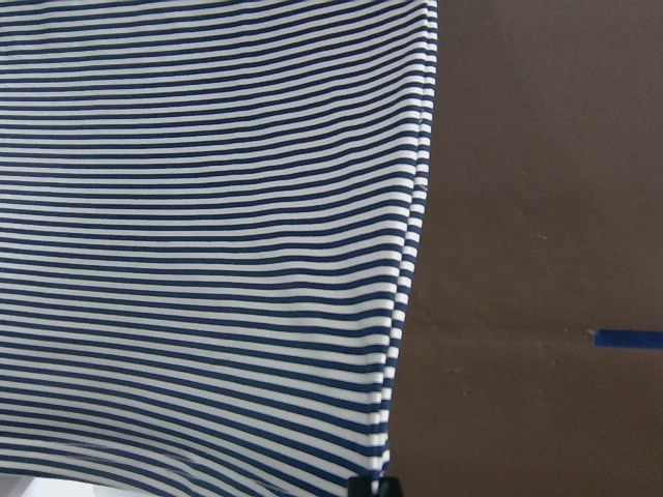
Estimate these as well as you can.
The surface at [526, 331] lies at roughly 0.303 m from the camera.
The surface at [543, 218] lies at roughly 0.299 m from the camera.
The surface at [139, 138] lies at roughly 0.254 m from the camera.
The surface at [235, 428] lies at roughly 0.192 m from the camera.
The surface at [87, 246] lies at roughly 0.240 m from the camera.
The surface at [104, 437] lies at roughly 0.211 m from the camera.
